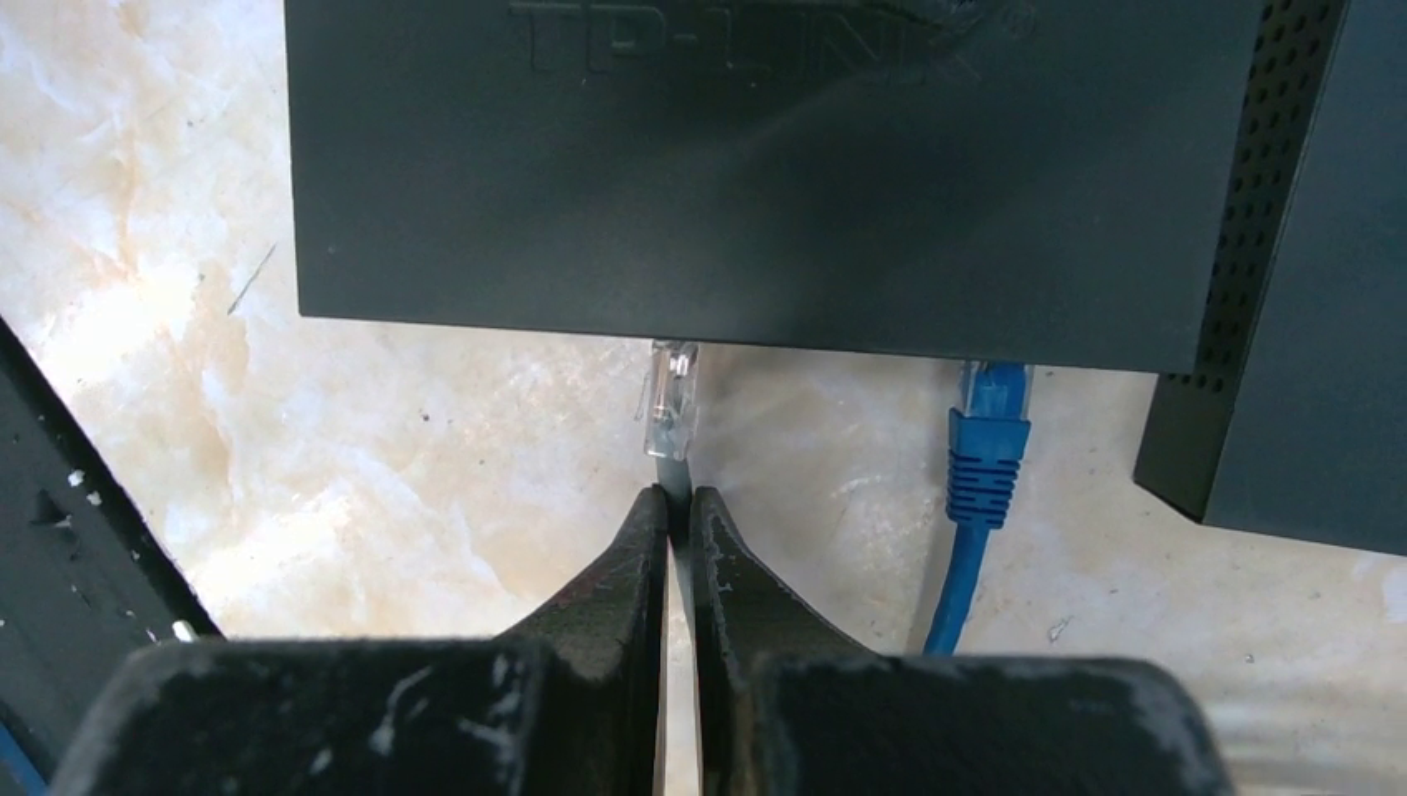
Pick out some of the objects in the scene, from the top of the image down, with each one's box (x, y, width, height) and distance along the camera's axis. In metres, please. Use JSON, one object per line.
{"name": "black plastic part", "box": [285, 0, 973, 370], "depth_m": 0.116}
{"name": "black plastic part", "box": [1135, 0, 272, 554], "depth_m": 0.118}
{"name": "black plastic part", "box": [0, 322, 219, 456], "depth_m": 0.175}
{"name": "blue ethernet cable", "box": [923, 360, 109, 295], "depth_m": 0.133}

